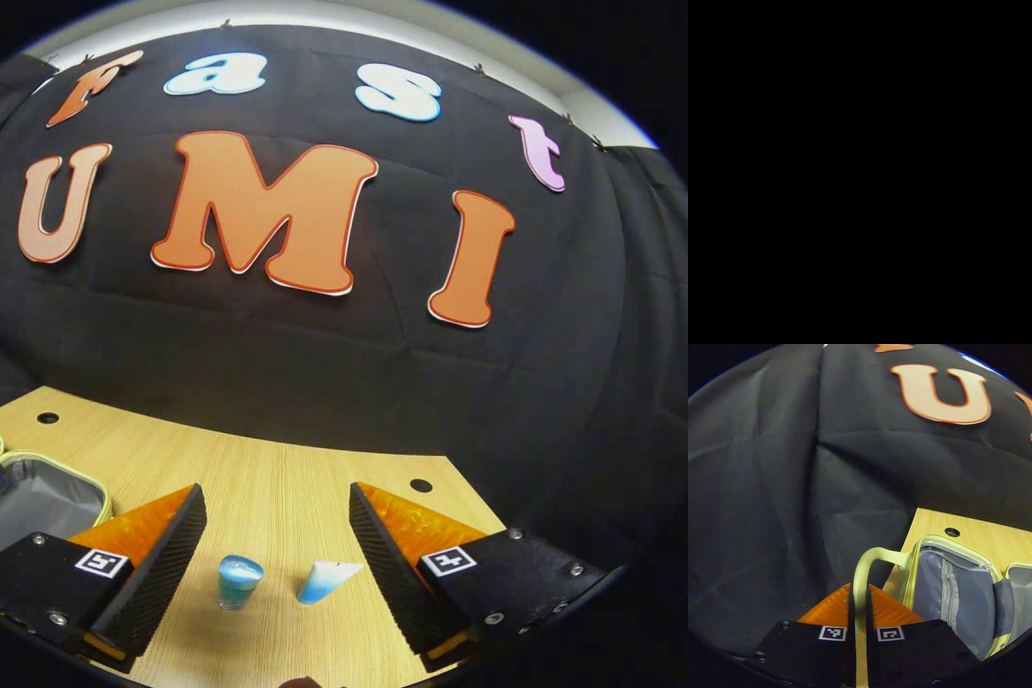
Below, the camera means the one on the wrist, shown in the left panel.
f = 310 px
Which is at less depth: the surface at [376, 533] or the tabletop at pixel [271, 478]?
surface at [376, 533]
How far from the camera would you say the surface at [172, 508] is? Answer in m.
0.101
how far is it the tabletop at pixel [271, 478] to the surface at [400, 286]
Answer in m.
0.436
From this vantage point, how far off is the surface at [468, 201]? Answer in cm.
48.2
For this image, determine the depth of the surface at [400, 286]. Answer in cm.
51.1
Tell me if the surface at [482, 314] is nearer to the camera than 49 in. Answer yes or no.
yes
